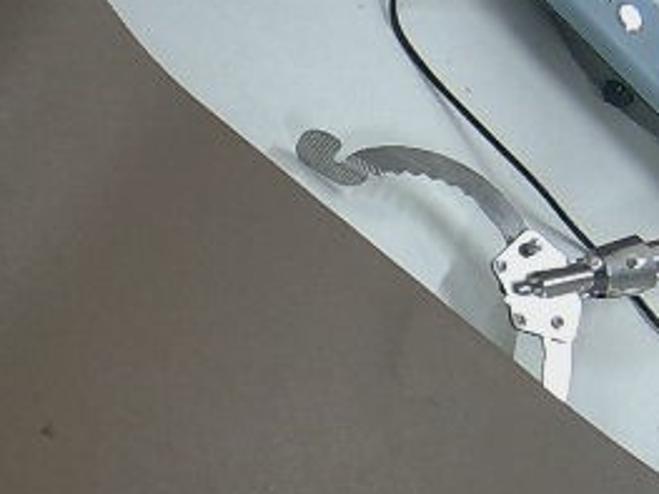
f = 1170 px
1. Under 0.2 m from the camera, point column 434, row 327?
Nope.
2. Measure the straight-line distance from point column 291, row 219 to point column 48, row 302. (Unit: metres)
Somewhere around 0.088 m.
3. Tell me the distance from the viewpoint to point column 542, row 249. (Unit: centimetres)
54.5 cm or so.
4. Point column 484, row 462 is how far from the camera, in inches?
Close to 14.4 in.
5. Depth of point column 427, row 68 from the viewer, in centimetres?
The camera is 58.2 cm from point column 427, row 68.
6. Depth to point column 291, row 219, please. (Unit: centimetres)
35.7 cm from the camera.
